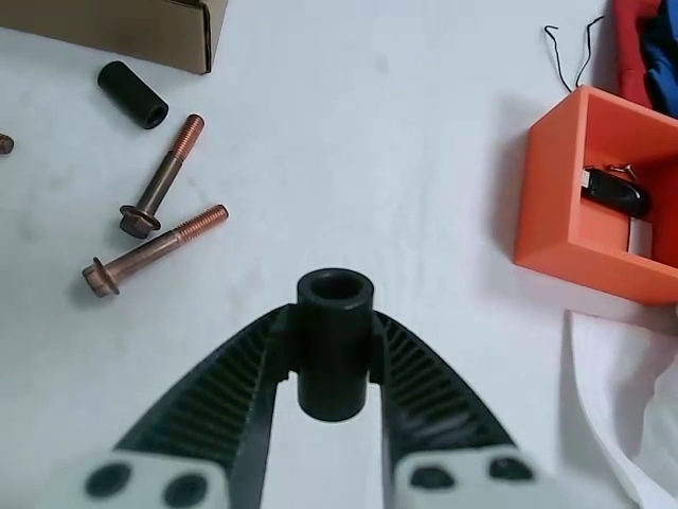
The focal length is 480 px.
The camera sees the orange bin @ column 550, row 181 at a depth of 11.0 inches.
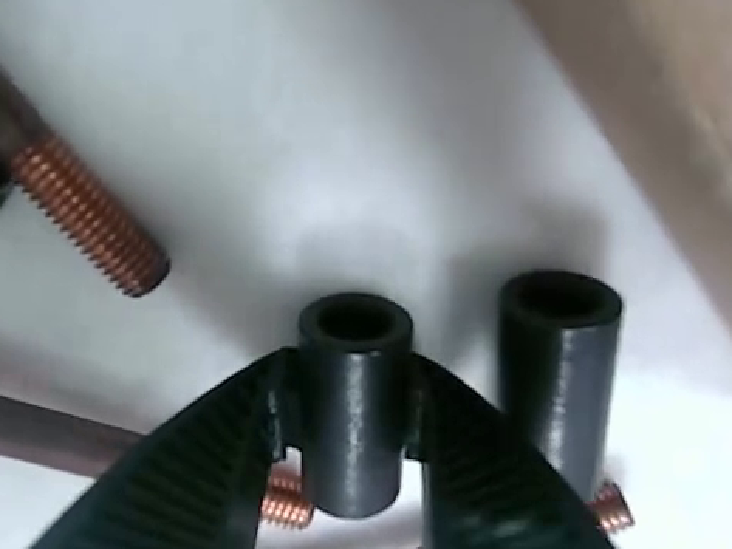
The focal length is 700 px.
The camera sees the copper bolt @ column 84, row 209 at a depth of 3.9 inches.
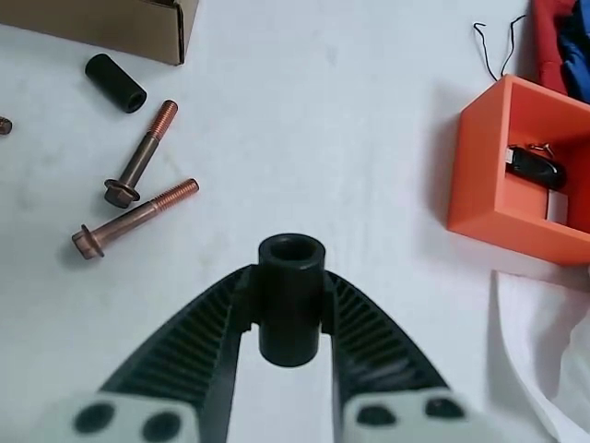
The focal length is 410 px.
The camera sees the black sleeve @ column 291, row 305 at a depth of 5.1 inches.
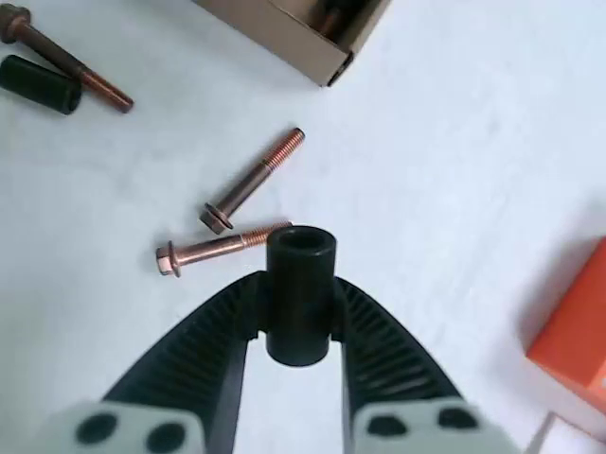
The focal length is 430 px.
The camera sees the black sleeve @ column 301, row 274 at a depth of 4.7 inches.
